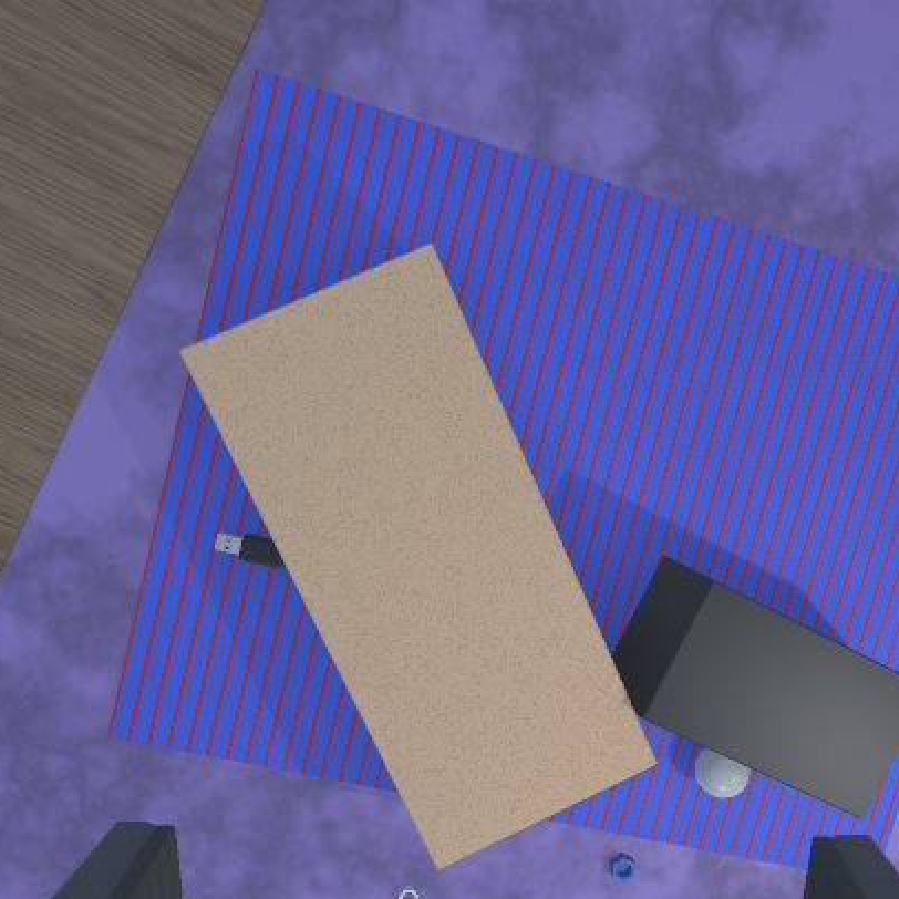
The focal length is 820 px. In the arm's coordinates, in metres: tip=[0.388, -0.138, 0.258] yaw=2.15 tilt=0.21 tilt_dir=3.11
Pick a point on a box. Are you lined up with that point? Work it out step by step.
Box: at (424, 552)
Spot straight below the gripper: (430, 552)
Offset right in the picture ~ -0.002 m
Offset up in the picture ~ 0.000 m
Picture right, in the arm's axes = (cos(yaw), sin(yaw)) = (cos(2.15), sin(2.15)) = (-0.547, 0.837)
Picture up, in the arm's axes = (-sin(yaw), cos(yaw)) = (-0.837, -0.547)
Move = offset right * picture right + offset up * picture up = -0.002 * (-0.547, 0.837) + 0.000 * (-0.837, -0.547) = (0.001, -0.002) m
Target = tip + move = (0.388, -0.138) + (0.001, -0.002) = (0.389, -0.140) m
Distance to move = sqrt(0.001**2 + (-0.002)**2) = 0.002 m
Lined up (within 0.02 m)? 0.002 < 0.02, so yes
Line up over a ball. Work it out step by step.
Ball: at (720, 773)
Spot straight below the gripper: (430, 552)
Offset right in the picture ~ 0.154 m
Offset up in the picture ~ -0.122 m
Picture right, in the arm's axes = (cos(yaw), sin(yaw)) = (cos(2.15), sin(2.15)) = (-0.547, 0.837)
Picture up, in the arm's axes = (-sin(yaw), cos(yaw)) = (-0.837, -0.547)
Move = offset right * picture right + offset up * picture up = 0.154 * (-0.547, 0.837) + (-0.122) * (-0.837, -0.547) = (0.018, 0.196) m
Target = tip + move = (0.388, -0.138) + (0.018, 0.196) = (0.406, 0.058) m
Distance to move = sqrt(0.018**2 + 0.196**2) = 0.197 m
Already lined up (within 0.02 m)? 0.197 >= 0.02, so no
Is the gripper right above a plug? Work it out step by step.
Plug: at (251, 550)
Spot straight below the gripper: (430, 552)
Offset right in the picture ~ -0.085 m
Offset up in the picture ~ -0.007 m
Picture right, in the arm's axes = (cos(yaw), sin(yaw)) = (cos(2.15), sin(2.15)) = (-0.547, 0.837)
Picture up, in the arm's axes = (-sin(yaw), cos(yaw)) = (-0.837, -0.547)
Move = offset right * picture right + offset up * picture up = -0.085 * (-0.547, 0.837) + (-0.007) * (-0.837, -0.547) = (0.052, -0.067) m
Target = tip + move = (0.388, -0.138) + (0.052, -0.067) = (0.440, -0.205) m
Distance to move = sqrt(0.052**2 + (-0.067)**2) = 0.085 m
Lined up (within 0.02 m)? 0.085 >= 0.02, so no
